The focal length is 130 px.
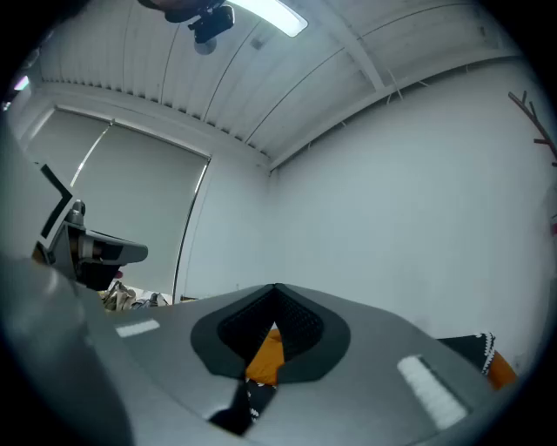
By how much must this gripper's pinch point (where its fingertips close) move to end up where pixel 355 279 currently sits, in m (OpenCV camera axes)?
(0.593, 0.392, 0.759)

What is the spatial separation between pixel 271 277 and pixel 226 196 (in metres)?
1.214

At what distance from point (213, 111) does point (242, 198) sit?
127.7 centimetres

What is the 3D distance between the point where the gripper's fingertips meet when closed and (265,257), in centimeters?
178.6

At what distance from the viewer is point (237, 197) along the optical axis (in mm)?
1762

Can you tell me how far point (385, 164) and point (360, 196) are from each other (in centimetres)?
35.7

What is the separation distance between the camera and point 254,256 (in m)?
1.729

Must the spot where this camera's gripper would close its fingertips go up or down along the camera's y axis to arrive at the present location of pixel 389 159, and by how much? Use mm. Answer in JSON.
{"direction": "up", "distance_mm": 563}

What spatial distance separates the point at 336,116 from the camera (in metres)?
1.189

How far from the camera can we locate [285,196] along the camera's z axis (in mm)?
1863

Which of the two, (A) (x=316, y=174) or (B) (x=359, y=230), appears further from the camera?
(A) (x=316, y=174)

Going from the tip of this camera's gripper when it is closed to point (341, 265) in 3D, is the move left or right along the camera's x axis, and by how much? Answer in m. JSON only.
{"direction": "right", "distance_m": 0.528}

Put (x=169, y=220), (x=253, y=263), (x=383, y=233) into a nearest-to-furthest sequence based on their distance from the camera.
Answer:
(x=383, y=233), (x=169, y=220), (x=253, y=263)

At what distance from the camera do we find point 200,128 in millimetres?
1450

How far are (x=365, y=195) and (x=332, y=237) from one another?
1.523 feet

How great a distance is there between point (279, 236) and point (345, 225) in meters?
0.871

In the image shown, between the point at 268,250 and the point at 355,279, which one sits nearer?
the point at 355,279

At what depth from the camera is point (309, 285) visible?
116.6cm

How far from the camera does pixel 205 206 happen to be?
4.809 ft

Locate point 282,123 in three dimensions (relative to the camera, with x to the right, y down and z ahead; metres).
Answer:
(0.057, -1.316, 1.542)

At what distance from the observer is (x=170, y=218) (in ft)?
4.251

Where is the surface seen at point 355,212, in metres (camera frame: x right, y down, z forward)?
(0.655, -0.071, 1.020)

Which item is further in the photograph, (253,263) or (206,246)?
(253,263)

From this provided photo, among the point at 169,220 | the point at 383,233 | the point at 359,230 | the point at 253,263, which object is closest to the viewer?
the point at 383,233

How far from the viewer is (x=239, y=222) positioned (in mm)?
1705

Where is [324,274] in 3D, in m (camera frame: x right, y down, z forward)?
(0.409, 0.484, 1.086)

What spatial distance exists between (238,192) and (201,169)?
62.4 centimetres
